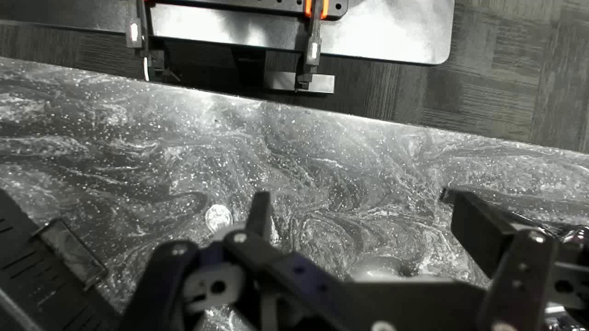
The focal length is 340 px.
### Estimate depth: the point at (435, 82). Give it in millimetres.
about 1199 millimetres

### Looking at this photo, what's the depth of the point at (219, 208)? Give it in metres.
about 0.356 metres

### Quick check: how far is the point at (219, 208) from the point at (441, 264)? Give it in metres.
about 0.265 metres

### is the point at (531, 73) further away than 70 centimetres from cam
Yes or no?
yes

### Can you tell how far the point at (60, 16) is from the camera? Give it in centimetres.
about 38.1 centimetres

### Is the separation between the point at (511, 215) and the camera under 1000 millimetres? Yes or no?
yes

